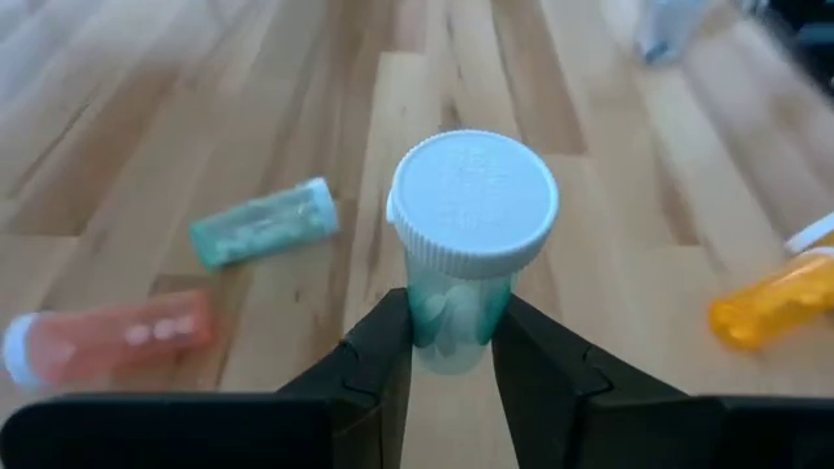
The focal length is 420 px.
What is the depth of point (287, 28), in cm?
31.9
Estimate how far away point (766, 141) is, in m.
0.263
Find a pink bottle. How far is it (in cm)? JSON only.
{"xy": [117, 335], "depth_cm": 15.9}
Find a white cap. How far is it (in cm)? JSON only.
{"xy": [472, 206], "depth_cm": 6.3}
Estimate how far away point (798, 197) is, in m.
0.235
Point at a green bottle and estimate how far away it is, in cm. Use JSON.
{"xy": [261, 224], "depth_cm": 19.0}
